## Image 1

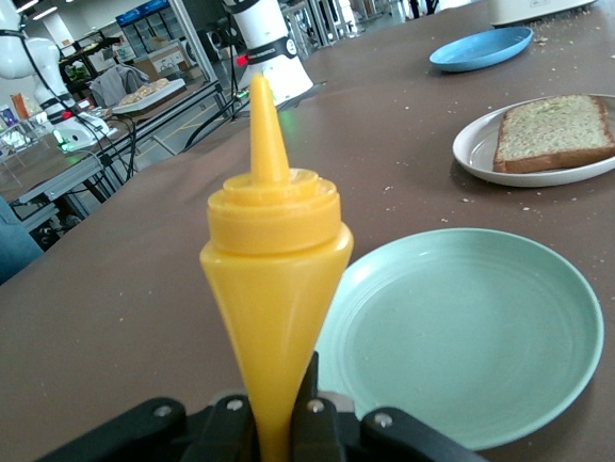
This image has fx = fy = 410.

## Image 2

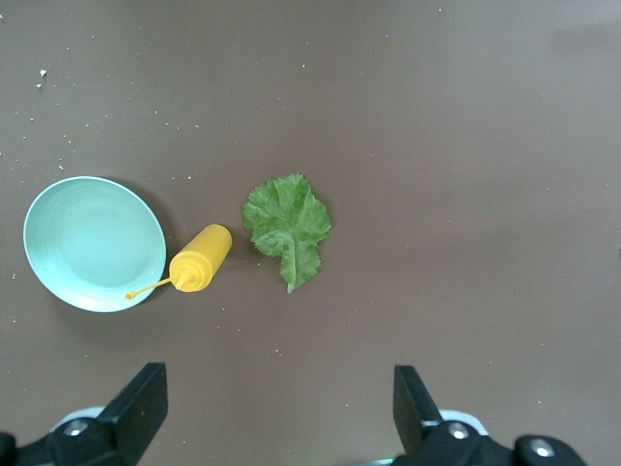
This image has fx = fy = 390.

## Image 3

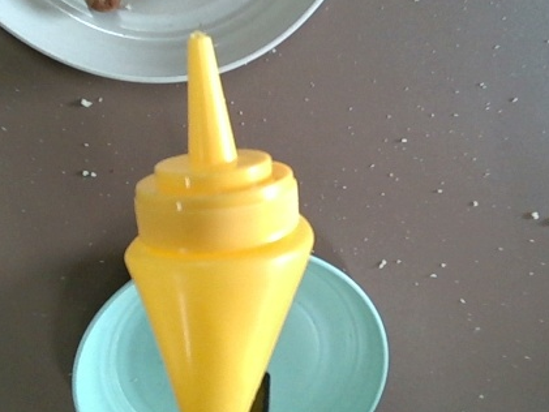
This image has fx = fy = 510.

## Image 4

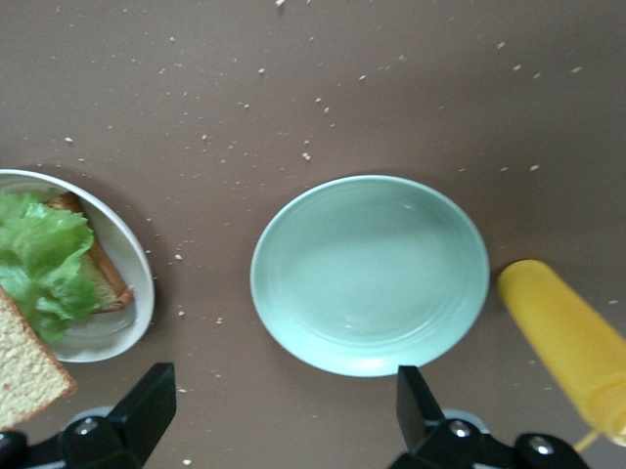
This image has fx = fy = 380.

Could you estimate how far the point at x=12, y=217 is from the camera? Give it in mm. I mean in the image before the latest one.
About 279 millimeters from the camera.

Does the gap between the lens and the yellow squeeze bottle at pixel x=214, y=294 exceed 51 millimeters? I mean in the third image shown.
yes

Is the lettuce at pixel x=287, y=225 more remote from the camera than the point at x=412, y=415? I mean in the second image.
yes

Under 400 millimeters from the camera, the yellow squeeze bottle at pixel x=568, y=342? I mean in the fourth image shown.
yes

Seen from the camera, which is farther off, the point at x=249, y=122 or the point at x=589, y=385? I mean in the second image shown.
That's the point at x=589, y=385.

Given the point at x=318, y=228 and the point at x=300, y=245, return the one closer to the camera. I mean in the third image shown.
The point at x=300, y=245 sits closer.

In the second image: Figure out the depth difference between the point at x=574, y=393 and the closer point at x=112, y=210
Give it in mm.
90 millimeters, approximately.

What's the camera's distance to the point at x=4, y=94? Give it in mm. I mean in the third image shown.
Roughly 256 millimeters.

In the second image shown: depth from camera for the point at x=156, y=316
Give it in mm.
Its depth is about 594 millimeters.

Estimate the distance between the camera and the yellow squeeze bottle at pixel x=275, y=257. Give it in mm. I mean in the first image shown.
It's roughly 107 millimeters from the lens.

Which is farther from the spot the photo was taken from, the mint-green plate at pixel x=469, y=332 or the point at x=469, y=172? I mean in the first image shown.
I'd go with the point at x=469, y=172.

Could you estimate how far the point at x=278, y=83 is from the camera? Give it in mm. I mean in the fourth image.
About 282 millimeters.

